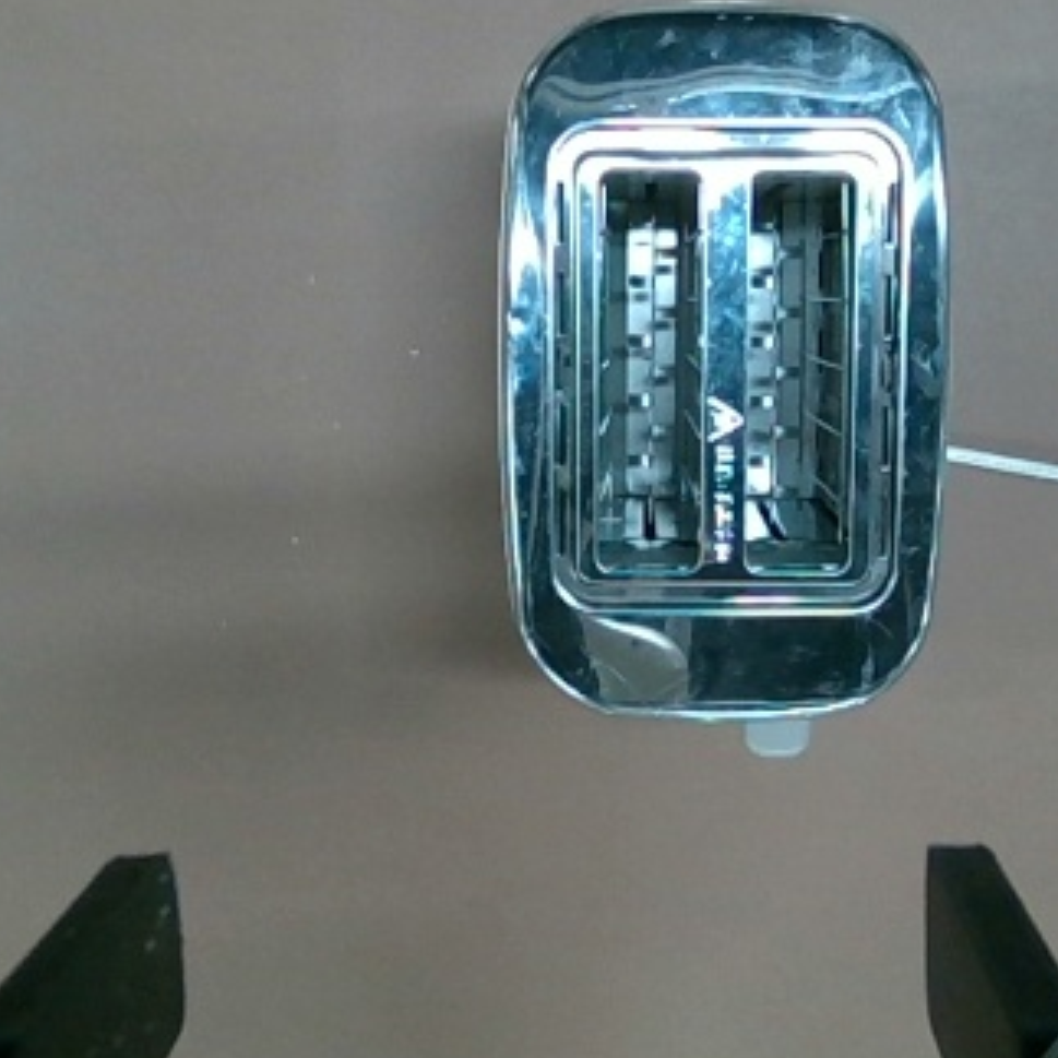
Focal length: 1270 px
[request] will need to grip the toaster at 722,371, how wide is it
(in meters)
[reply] 0.155m or so.
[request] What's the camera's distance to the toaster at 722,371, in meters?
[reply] The toaster at 722,371 sits about 0.437m away.
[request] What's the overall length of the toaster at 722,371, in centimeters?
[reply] around 24.7cm
